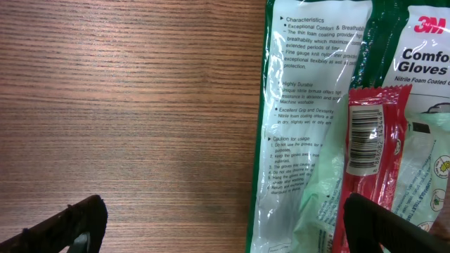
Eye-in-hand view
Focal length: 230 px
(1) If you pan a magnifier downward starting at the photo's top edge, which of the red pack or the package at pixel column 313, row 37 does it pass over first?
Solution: the package
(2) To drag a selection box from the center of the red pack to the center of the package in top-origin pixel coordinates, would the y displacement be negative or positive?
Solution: negative
